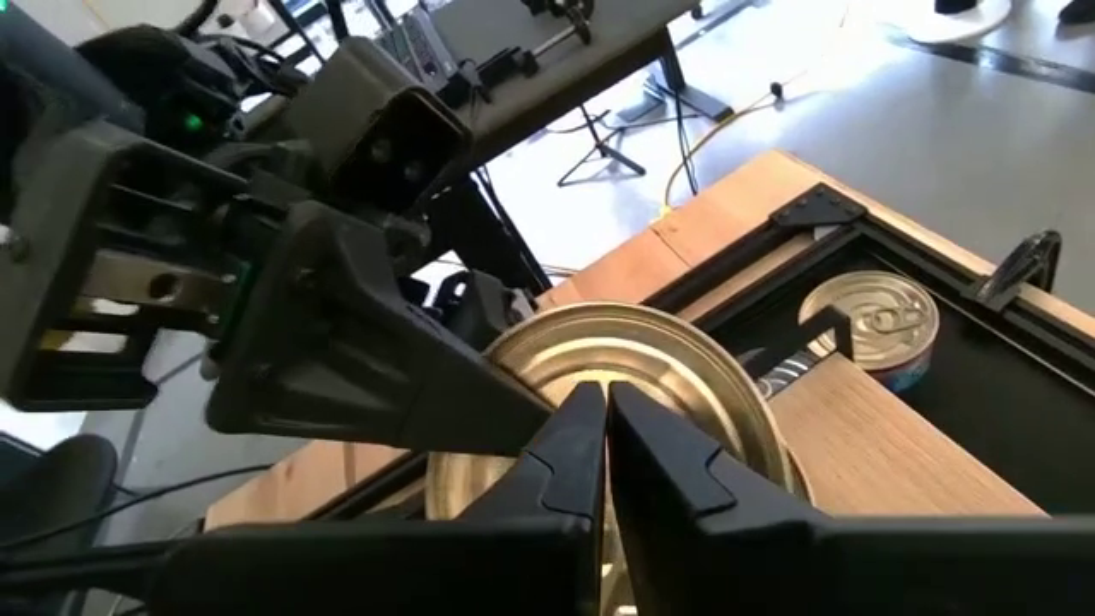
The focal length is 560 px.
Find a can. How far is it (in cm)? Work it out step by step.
Location: (887, 305)
Edges: (829, 281), (930, 357)
Size in pixels = sqrt((930 - 829)^2 + (357 - 281)^2) = 126 px
Physical size: about 8.6 cm
Depth = focal length * physical size / size in pixels = 560 * 8.6 / 126 = 38.2 cm
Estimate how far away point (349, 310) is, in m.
0.14
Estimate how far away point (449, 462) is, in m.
0.15
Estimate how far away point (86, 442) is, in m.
1.32
